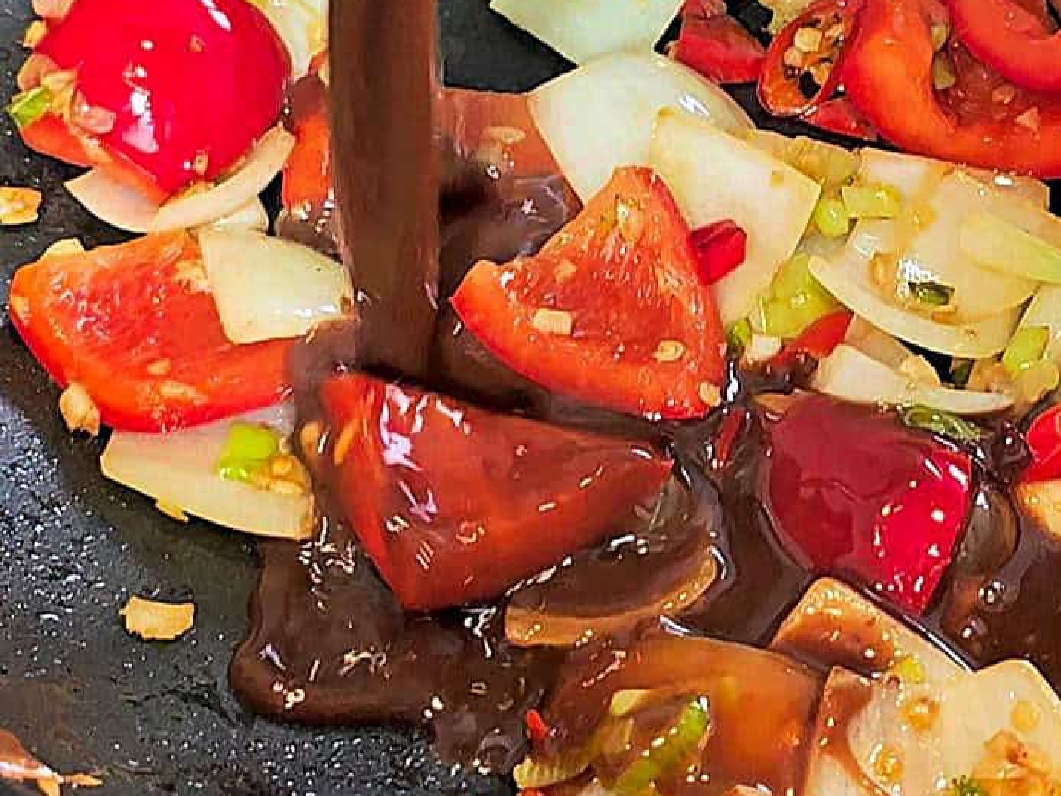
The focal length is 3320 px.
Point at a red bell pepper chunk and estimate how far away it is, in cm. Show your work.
Position in the image: (472, 489)
Edges: (331, 469), (645, 515)
Apparent span = sqrt((645 - 331)^2 + (515 - 469)^2) = 317 px
Actual span ≈ 3.9 cm
Depth = focal length * actual span / apparent span = 3320 * 3.9 / 317 = 40.8 cm
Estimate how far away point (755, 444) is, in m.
0.425
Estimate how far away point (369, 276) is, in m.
0.419
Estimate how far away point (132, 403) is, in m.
0.418
